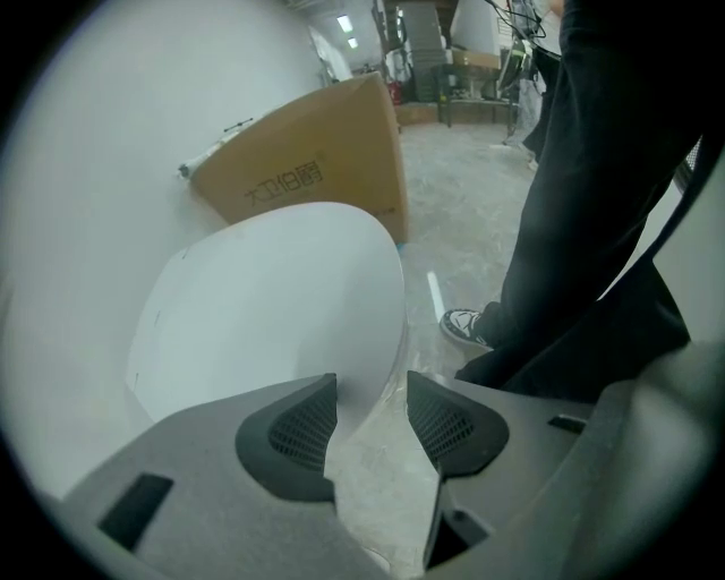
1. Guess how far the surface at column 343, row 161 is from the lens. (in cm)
46.8cm
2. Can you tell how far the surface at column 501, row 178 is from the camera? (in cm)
89.7cm
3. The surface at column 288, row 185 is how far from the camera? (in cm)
52.6cm
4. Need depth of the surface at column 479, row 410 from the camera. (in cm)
6.1cm
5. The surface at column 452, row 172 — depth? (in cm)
102.8cm
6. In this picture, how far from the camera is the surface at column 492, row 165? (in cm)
99.6cm
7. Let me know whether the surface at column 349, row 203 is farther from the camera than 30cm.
yes
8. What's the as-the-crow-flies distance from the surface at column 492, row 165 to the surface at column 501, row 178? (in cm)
22.0cm
